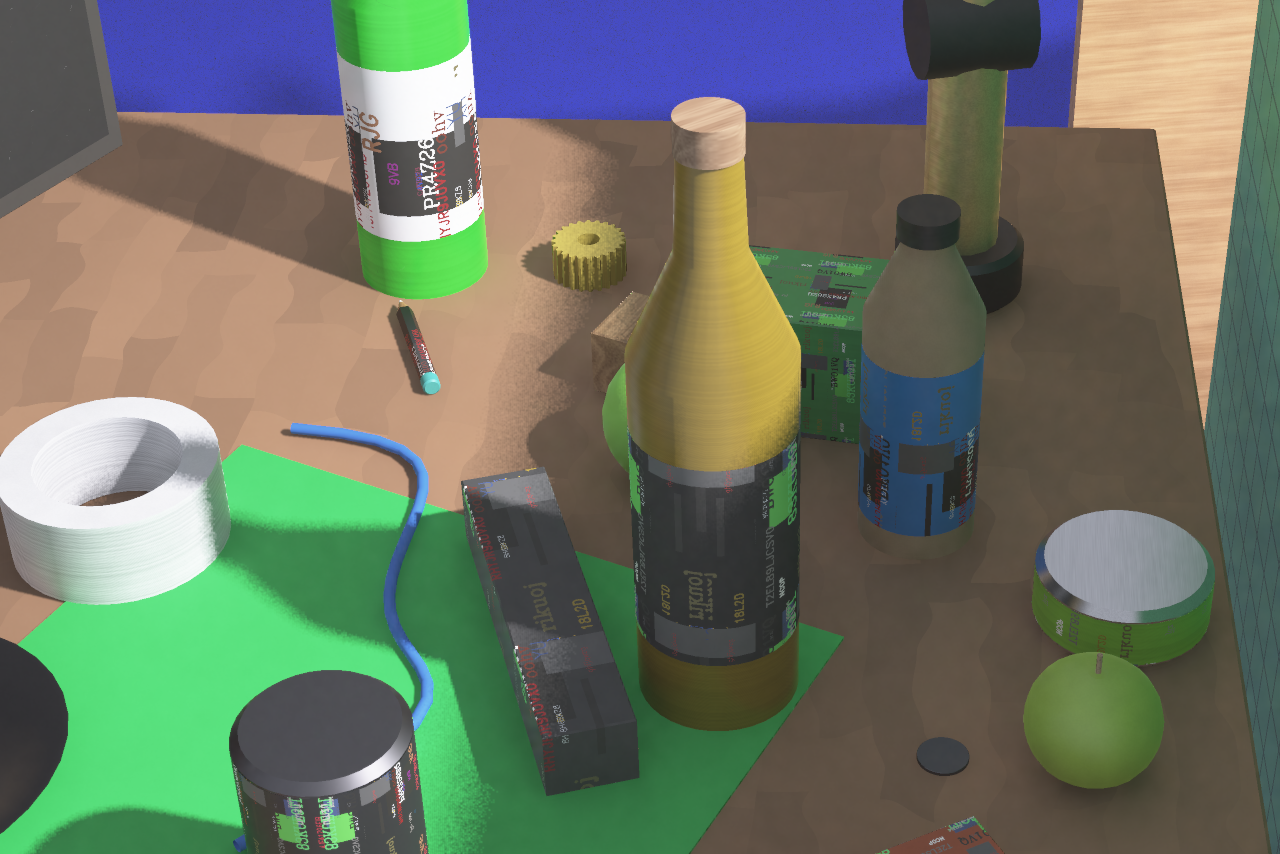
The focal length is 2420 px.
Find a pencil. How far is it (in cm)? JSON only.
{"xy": [418, 349], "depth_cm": 137.1}
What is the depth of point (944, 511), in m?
1.203
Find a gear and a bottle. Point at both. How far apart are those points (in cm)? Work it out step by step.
Gear: pixel (589, 255), depth ≈ 142.2 cm
Bottle: pixel (714, 452), depth ≈ 102.6 cm
Difference in the image plane ≈ 12.7 cm
Depth difference = 142.2 - 102.6 = 39.6 cm
Distance = √(difference in the image plane² + depth difference²) = √(12.7² + 39.6²) = 41.6 cm
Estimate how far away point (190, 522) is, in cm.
120.7
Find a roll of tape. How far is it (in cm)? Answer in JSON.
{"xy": [123, 534], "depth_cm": 118.6}
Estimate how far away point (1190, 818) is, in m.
1.066
